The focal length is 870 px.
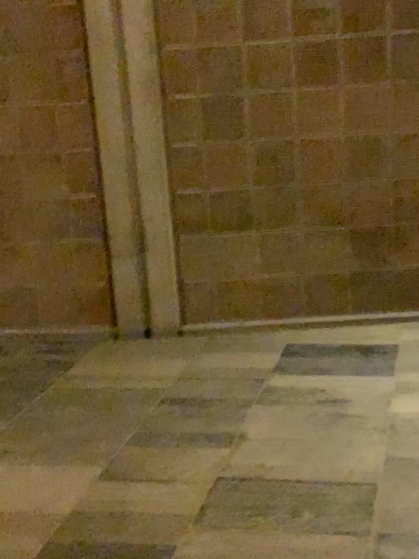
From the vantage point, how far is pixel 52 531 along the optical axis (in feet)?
9.69

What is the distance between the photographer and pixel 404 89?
14.8 ft

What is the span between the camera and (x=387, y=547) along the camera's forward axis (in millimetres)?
2678

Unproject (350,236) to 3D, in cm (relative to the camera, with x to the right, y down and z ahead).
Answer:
(78, -23, 472)

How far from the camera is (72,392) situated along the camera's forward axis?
4.21 metres

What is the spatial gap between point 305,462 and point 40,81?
255cm

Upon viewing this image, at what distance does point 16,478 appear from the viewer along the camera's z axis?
337 cm

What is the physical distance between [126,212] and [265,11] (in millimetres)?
1297

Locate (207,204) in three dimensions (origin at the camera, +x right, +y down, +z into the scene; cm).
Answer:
(-1, -41, 472)

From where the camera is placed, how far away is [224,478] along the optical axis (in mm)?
3241

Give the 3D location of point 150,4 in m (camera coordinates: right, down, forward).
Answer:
(-0.30, -1.42, 4.46)

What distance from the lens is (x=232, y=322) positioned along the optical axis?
4941 mm

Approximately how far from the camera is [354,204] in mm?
4673

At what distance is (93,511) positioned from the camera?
3071mm
